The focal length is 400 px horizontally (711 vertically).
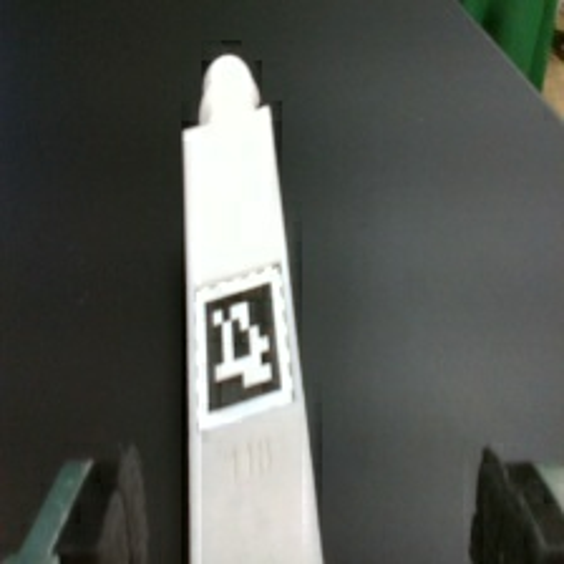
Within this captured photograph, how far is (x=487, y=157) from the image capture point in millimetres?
165

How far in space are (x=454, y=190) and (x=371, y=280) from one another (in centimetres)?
4.3

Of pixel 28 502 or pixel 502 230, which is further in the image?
pixel 502 230

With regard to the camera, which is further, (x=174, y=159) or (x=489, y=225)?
(x=174, y=159)

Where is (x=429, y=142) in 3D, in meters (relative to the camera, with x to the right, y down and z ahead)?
(0.061, -0.032, 0.170)

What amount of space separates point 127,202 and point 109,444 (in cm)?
6.2

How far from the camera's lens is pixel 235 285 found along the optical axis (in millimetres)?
117

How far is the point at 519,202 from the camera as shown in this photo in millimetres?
157

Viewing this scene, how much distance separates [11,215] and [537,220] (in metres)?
0.218

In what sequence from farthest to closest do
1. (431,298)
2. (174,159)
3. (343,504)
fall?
1. (174,159)
2. (431,298)
3. (343,504)

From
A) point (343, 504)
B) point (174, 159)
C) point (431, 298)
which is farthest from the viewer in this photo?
point (174, 159)

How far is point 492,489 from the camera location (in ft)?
0.251

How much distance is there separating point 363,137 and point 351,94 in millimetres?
16

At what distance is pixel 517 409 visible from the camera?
0.428ft

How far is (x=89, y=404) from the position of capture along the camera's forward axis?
142mm

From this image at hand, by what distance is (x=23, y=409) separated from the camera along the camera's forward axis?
0.471ft

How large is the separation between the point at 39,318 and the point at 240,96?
9.2 cm

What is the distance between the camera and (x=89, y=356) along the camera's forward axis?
14.9cm

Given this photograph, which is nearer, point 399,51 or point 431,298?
point 431,298

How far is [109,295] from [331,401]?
8.9cm

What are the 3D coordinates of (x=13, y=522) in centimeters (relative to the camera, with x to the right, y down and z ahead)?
(-8.9, 4.5, 13.0)

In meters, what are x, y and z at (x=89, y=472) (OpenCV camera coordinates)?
(-0.037, 0.021, 0.075)

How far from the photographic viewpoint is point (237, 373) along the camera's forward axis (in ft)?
0.352
